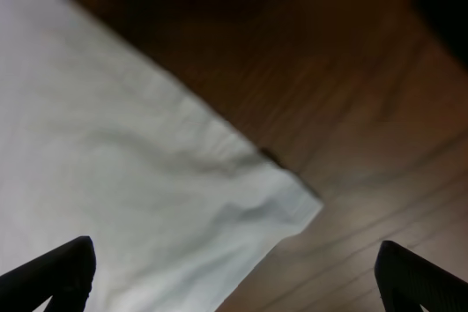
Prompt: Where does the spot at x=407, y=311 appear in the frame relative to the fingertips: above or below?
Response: Below

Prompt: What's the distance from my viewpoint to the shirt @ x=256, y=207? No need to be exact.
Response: Approximately 21 centimeters

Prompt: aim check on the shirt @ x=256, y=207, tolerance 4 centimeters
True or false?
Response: False

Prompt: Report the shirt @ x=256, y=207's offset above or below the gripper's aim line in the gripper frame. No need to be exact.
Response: 5 centimeters down

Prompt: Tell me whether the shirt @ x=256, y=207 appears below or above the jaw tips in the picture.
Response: Above

